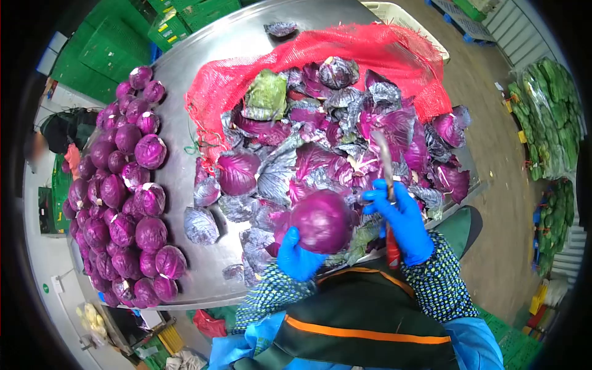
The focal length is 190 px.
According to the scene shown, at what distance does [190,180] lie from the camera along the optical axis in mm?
529

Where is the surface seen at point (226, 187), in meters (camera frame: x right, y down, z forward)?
(-0.196, 0.013, 0.457)

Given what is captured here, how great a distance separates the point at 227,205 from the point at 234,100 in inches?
10.98

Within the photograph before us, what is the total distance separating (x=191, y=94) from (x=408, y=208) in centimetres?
62.2

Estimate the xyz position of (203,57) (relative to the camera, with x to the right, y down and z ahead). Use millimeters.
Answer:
(-440, -554, 611)

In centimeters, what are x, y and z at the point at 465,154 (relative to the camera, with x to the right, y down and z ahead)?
(55.1, -9.6, 45.9)

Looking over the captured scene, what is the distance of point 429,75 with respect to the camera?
462 millimetres

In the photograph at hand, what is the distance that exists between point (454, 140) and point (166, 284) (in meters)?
1.02

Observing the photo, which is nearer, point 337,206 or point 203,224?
point 337,206

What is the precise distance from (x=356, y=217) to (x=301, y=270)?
0.18 m

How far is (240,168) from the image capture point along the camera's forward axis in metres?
0.48

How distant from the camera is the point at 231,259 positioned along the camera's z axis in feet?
1.61

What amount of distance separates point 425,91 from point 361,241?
0.40m

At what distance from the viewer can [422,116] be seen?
393 mm

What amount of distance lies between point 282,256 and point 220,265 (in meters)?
0.34

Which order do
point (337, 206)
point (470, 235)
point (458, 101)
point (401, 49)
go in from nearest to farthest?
point (337, 206) < point (470, 235) < point (401, 49) < point (458, 101)

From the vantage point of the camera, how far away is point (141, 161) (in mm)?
439

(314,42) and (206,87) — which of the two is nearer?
(206,87)

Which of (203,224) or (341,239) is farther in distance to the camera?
(203,224)

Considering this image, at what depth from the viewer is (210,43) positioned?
0.63m

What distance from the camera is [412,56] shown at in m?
0.47

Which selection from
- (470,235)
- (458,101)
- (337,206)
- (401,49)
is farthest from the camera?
(458,101)

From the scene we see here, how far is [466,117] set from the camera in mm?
434
